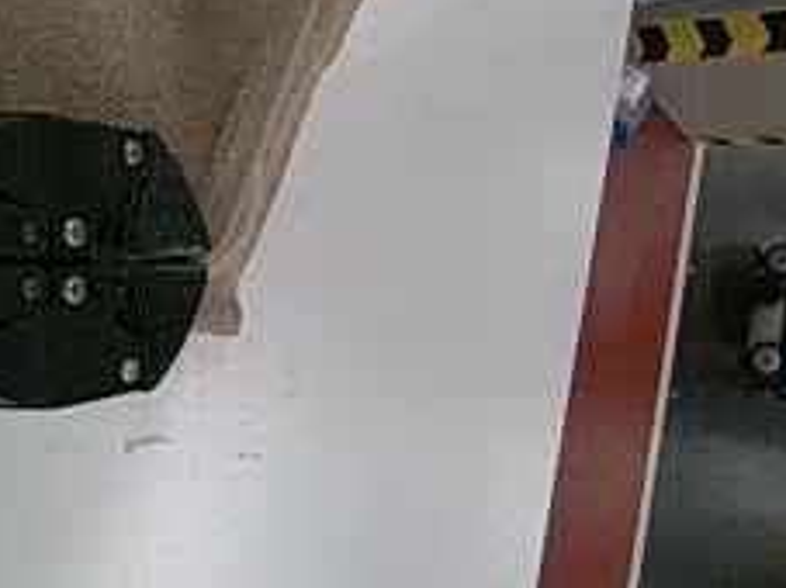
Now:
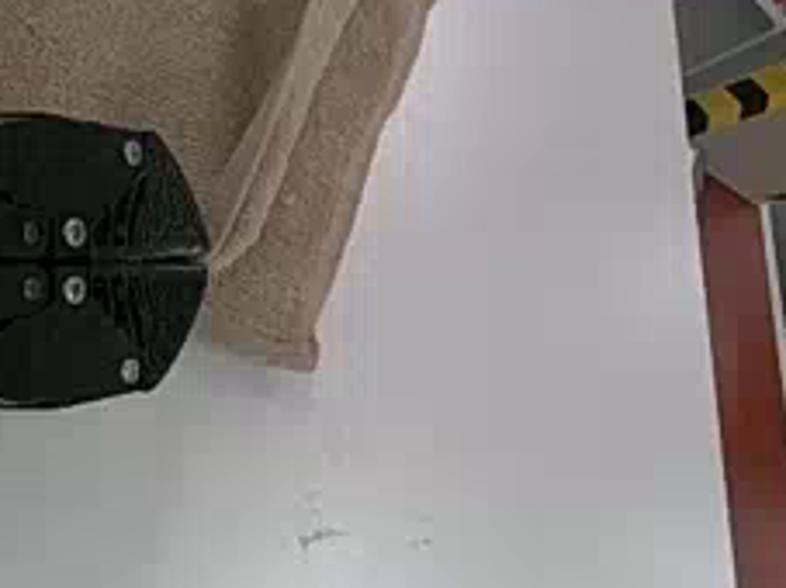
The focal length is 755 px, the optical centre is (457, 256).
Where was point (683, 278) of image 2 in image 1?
[575, 234]
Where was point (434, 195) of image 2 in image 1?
[335, 122]
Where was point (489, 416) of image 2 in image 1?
[344, 346]
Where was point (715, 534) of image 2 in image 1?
[541, 472]
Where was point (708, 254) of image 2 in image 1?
[634, 181]
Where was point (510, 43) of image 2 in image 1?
out of view
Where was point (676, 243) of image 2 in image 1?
[578, 200]
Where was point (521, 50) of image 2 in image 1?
out of view
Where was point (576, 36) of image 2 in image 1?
out of view
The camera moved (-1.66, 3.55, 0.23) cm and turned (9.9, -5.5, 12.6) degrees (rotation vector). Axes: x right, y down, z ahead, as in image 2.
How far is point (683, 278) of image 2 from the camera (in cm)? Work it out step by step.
Match in image 1: (575, 234)
Lens distortion: small
With the camera's turn undone = (575, 234) rotated by (-9.9, 5.5, -12.6) degrees = (658, 331)
Parallax in y = 331 - 278 = 53 px
Pixels from centre = 331 - 256 = 75 px
Depth = (focal length × move down - pixels from centre × move ahead) / parallax = (755 × 3.55 - 75 × 0.23) / 53 = (2680.25 - 17.25) / 53 = 2663 / 53 = 50.2 cm
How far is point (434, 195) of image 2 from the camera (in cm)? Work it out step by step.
Match in image 1: (335, 122)
Lens distortion: small
With the camera's turn undone = (335, 122) rotated by (-9.9, 5.5, -12.6) degrees = (398, 275)
Parallax in y = 275 - 195 = 80 px
Pixels from centre = 275 - 256 = 19 px
Depth = (focal length × move down - pixels from centre × move ahead) / parallax = (755 × 3.55 - 19 × 0.23) / 80 = (2680.25 - 4.37) / 80 = 2675.88 / 80 = 33.4 cm
